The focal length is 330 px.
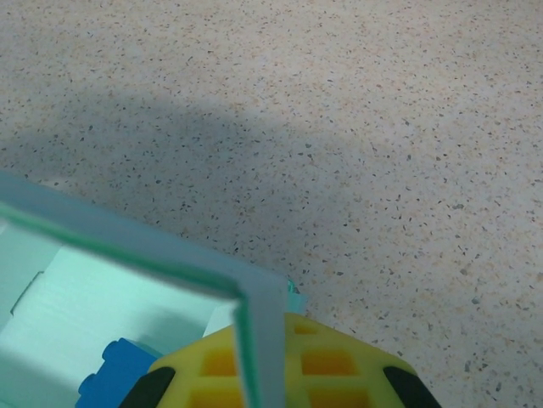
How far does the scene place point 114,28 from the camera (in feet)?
1.034

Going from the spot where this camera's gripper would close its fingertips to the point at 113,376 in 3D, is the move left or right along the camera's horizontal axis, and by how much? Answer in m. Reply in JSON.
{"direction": "left", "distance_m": 0.074}

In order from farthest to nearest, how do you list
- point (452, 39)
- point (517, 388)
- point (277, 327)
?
point (452, 39)
point (517, 388)
point (277, 327)

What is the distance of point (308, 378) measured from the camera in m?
0.061

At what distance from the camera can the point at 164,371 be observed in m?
0.063

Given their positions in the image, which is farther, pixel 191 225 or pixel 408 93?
pixel 408 93

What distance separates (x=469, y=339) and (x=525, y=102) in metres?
0.193

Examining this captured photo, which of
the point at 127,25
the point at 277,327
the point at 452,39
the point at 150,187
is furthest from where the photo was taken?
the point at 127,25

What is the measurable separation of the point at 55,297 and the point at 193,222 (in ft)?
0.298

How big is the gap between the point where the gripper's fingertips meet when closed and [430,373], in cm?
12.6

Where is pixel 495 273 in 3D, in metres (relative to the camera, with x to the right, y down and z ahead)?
(0.133, 0.039, 0.196)

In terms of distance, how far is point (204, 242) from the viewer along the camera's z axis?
212 millimetres

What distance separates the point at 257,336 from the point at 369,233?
14.9 cm

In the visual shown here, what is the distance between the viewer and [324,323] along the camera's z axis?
0.613 ft

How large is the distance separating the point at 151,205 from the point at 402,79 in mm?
220

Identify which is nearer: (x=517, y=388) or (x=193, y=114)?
(x=517, y=388)

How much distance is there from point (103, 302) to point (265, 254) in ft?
0.327

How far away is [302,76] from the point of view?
27.6 cm

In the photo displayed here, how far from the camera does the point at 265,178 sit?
232 millimetres

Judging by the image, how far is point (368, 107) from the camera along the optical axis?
259 mm

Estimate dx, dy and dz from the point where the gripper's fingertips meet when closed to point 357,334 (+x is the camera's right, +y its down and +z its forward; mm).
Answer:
(46, 36, 90)

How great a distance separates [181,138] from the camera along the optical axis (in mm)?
251

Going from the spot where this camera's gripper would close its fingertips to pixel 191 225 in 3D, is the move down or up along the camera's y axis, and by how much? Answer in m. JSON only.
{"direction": "up", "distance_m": 0.023}

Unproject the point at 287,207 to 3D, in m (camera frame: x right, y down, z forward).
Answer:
(0.010, 0.000, 0.221)

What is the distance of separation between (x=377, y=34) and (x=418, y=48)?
39mm

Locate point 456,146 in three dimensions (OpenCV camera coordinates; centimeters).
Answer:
(13.3, -4.4, 23.9)

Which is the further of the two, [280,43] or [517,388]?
[280,43]
